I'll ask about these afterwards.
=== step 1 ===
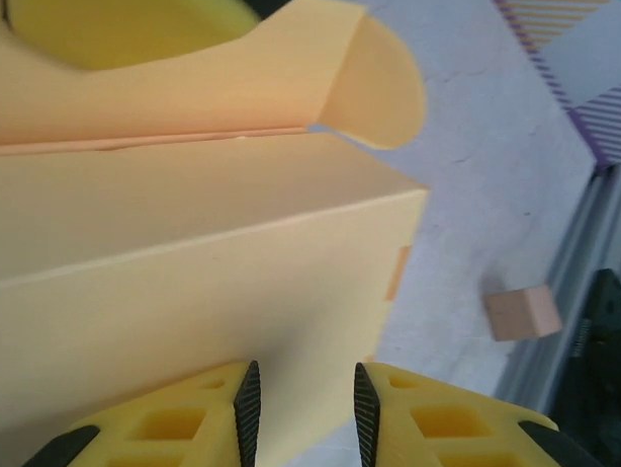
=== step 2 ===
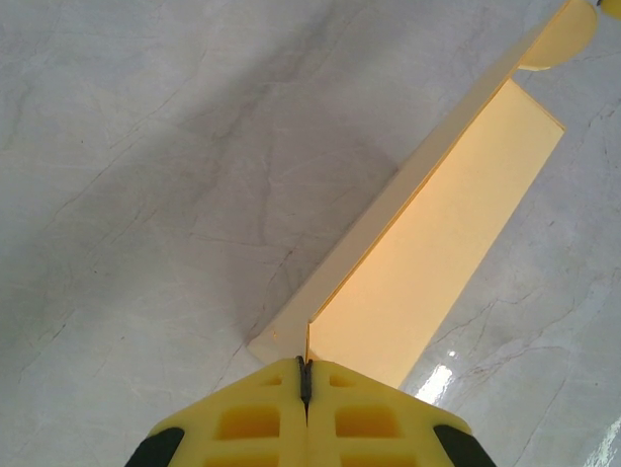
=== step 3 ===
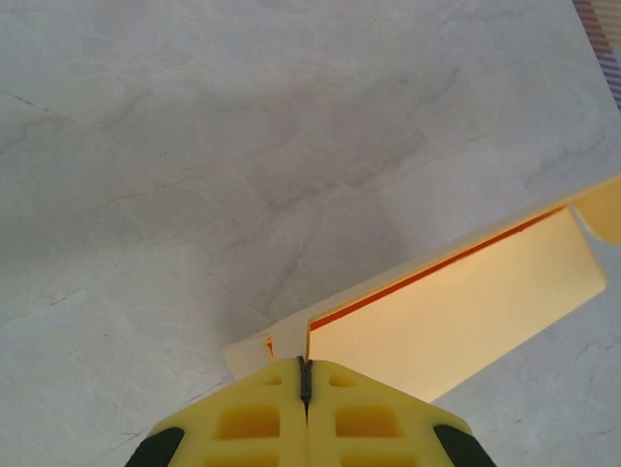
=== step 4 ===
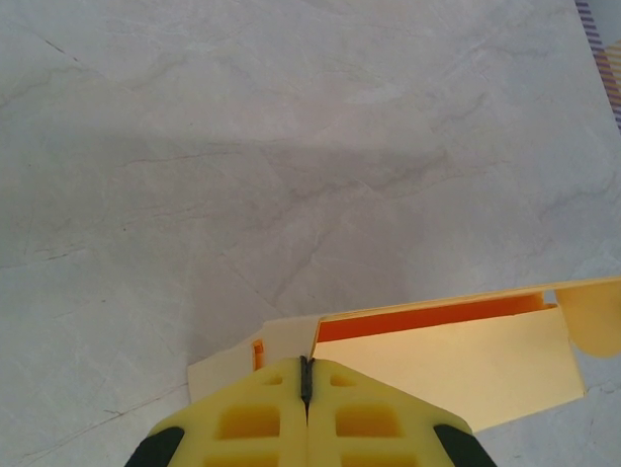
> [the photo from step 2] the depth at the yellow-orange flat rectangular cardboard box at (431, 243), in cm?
14
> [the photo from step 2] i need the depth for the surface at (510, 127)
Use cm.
16
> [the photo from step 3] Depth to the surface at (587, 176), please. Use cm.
42
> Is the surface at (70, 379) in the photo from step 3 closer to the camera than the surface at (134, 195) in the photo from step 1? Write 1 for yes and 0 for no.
0
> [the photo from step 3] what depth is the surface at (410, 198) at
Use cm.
31
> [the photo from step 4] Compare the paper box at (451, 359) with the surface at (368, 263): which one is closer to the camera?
paper box at (451, 359)
